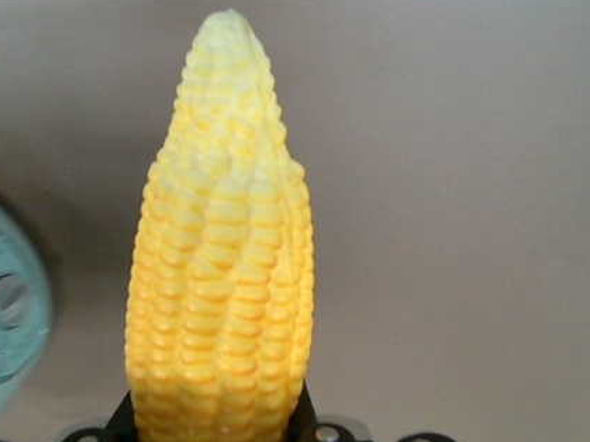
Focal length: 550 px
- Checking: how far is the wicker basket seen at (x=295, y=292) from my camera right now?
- I'd need a view that shows the wicker basket, and this one doesn't.
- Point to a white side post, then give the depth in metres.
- There isn't a white side post in this view.
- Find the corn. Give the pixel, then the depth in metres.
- (x=220, y=272), 0.104 metres
